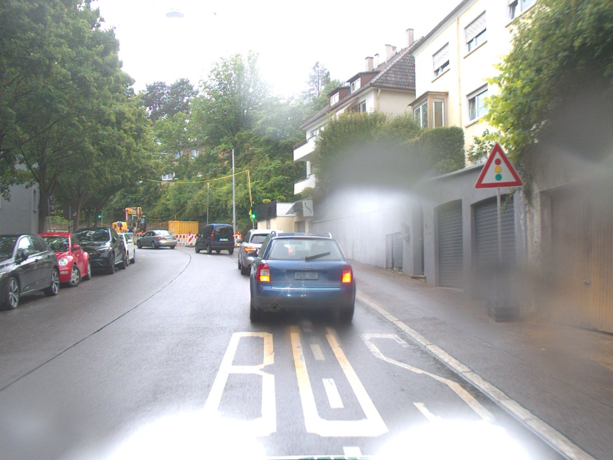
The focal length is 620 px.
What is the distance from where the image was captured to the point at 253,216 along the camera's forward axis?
4924 cm

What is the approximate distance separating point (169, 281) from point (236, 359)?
34.6ft

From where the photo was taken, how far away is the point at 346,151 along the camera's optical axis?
99.1 ft

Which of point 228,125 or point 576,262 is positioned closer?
point 576,262

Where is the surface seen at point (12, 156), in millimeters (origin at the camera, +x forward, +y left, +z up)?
(20049, 9477, 2268)

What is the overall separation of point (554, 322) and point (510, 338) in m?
2.09

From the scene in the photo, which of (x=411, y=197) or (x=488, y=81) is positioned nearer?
(x=488, y=81)

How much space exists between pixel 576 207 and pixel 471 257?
13.8 feet

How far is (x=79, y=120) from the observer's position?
71.5ft

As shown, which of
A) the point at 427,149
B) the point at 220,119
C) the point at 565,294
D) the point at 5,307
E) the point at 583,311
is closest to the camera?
the point at 583,311

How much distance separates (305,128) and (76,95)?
37.0 m

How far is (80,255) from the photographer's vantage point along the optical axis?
18.5m

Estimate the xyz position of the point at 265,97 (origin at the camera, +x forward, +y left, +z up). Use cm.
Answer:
(7400, 494, 1510)

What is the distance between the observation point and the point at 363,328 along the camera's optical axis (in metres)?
9.59

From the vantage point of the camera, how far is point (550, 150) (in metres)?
9.89

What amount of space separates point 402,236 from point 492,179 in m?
9.50

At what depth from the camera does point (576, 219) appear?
949 cm

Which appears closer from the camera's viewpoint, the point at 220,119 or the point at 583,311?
the point at 583,311

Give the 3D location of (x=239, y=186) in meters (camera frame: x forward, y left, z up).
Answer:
(60.23, 6.52, 4.05)

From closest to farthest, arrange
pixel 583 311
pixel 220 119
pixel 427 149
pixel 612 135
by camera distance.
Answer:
pixel 612 135 → pixel 583 311 → pixel 427 149 → pixel 220 119

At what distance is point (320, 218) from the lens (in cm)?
3623

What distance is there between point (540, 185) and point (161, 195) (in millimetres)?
68280

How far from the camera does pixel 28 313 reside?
1171 centimetres
